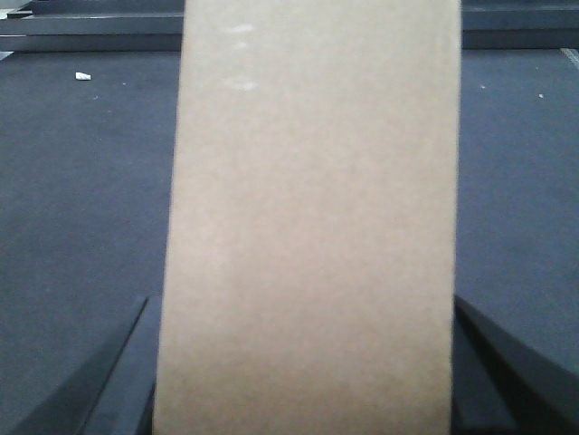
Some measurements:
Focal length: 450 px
1. What's the camera depth reading for pixel column 52, row 357 (millimeters)? Roughly is fine. Answer in JSON.
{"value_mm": 439}
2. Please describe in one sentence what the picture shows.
A smooth, plain tan object fills the centre of the view in front of a dark, flat surface, with dark gripper parts partly visible at the lower left and lower right.
3. What's the camera depth reading for the cardboard box located at column 312, row 218 (millimeters)? Roughly is fine. Answer in JSON.
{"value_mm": 79}
4. Looking at this photo, what's the depth of pixel column 494, row 56 (millimeters)? Roughly is fine. Answer in JSON.
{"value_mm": 896}
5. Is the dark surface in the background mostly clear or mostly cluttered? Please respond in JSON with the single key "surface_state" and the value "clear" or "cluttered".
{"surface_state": "clear"}
